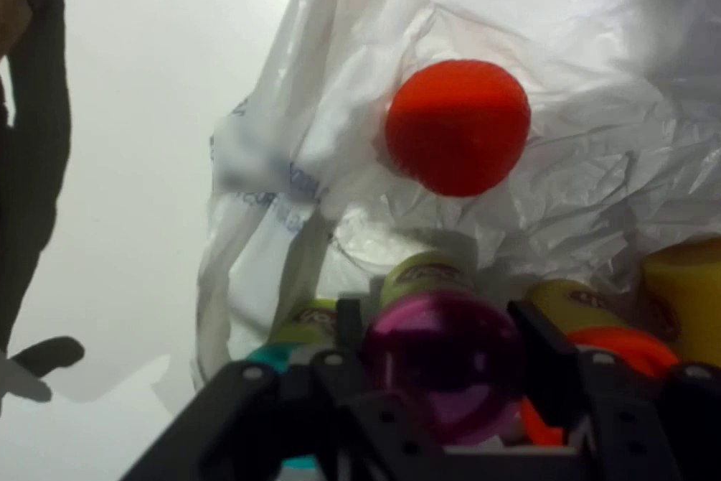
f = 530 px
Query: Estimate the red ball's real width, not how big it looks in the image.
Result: approximately 1.7 inches
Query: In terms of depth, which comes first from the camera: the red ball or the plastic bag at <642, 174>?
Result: the red ball
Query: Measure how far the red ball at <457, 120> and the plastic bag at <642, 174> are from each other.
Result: approximately 3.1 inches
